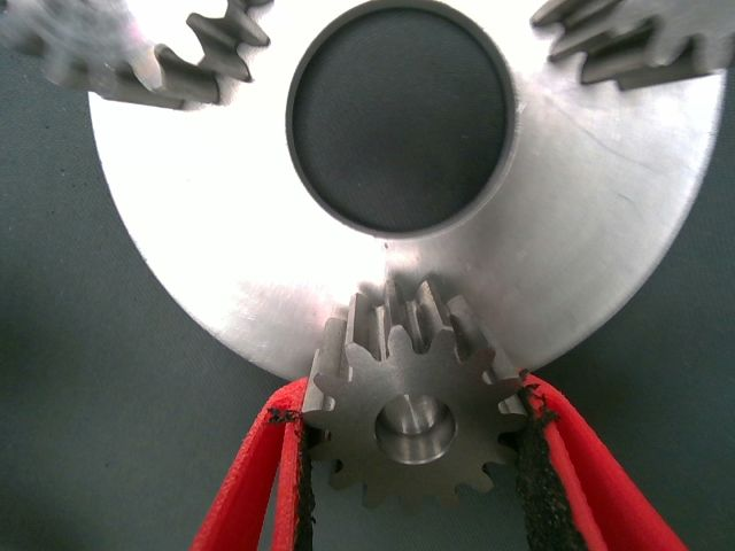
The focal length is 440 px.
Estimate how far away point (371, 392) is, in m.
0.077
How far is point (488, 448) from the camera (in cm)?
8.2
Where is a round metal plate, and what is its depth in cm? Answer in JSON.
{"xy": [586, 203], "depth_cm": 10.1}
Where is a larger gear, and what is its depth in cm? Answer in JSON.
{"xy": [98, 46], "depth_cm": 7.0}
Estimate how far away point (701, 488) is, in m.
0.142
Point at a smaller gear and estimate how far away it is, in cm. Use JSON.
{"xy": [448, 390], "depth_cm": 7.7}
